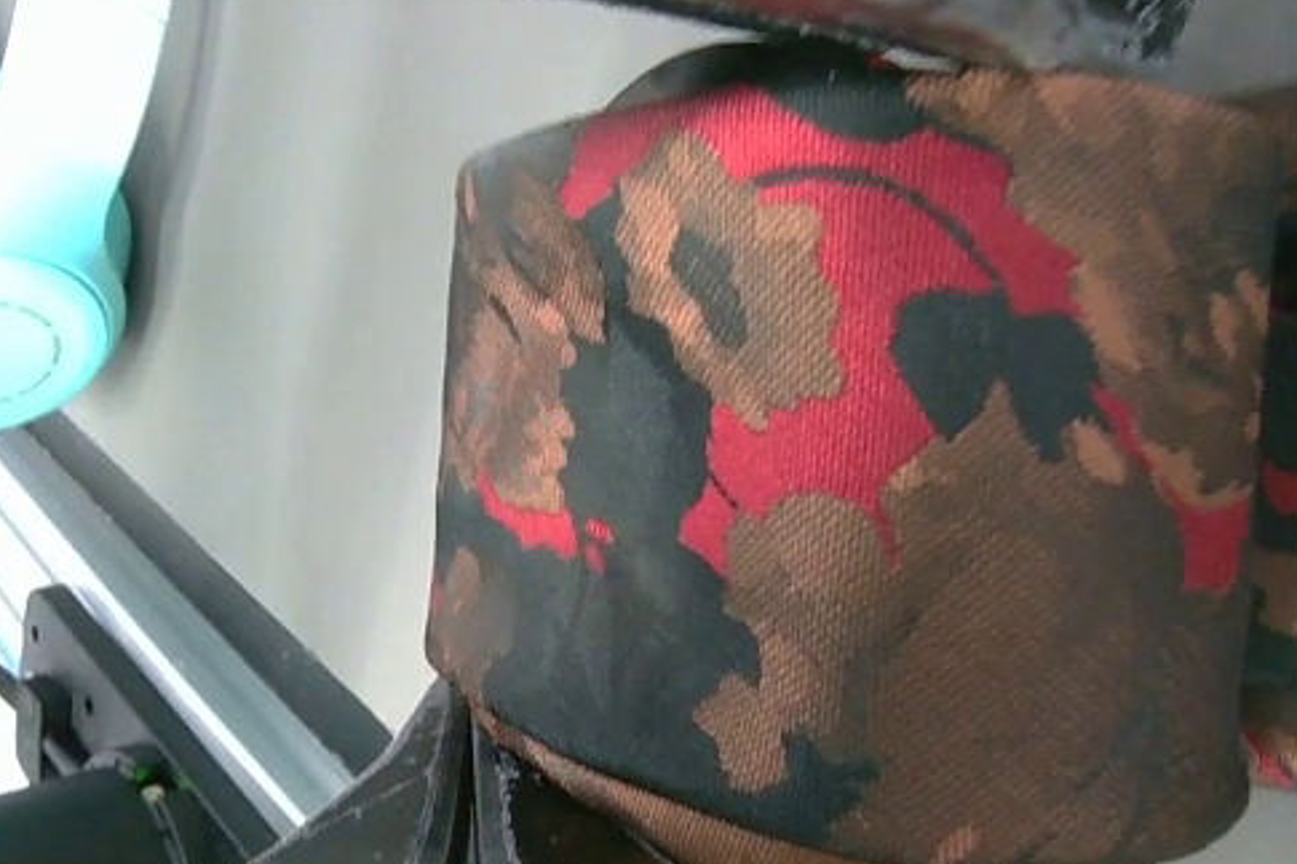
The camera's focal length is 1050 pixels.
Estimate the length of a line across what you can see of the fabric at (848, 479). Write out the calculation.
Physical size ~ 7.1 cm
Opposite edges: (443, 459), (1249, 500)
Size in the image = sqrt((1249 - 443)**2 + (500 - 459)**2) = 807 px
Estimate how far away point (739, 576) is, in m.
0.081
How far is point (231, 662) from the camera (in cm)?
28.7
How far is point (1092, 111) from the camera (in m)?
0.070
